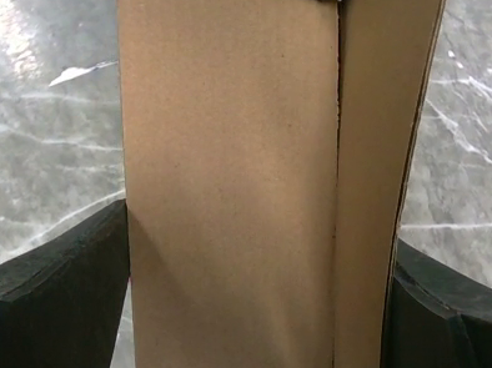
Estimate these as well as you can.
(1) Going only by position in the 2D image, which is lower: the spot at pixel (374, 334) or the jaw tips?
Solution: the spot at pixel (374, 334)
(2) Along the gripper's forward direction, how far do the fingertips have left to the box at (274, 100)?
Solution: 0.016 metres
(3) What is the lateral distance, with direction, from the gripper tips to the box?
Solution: right: 0.011 metres
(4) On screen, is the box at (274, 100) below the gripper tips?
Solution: no
